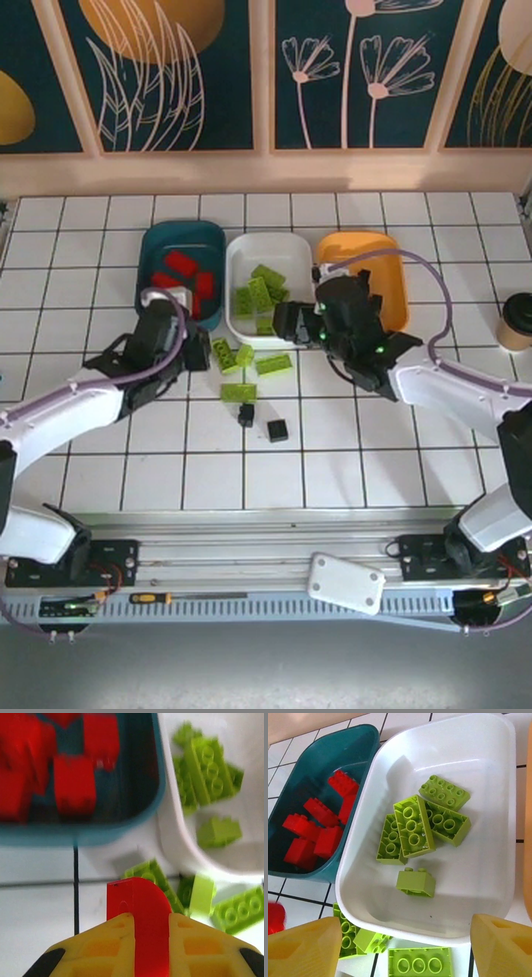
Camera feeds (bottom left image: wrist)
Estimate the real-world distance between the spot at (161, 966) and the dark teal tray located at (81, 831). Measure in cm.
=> 8.6 centimeters.
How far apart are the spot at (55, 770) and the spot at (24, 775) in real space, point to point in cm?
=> 2.3 centimeters.
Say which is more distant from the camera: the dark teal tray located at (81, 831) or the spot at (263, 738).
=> The spot at (263, 738).
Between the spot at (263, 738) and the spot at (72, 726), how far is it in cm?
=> 22.8 centimeters.
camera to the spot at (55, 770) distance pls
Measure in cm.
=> 17.9 centimeters.
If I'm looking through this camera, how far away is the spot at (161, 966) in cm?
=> 8.4 centimeters.
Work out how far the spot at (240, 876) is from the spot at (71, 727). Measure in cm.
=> 22.2 centimeters.
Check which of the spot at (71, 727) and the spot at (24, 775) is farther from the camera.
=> The spot at (71, 727).
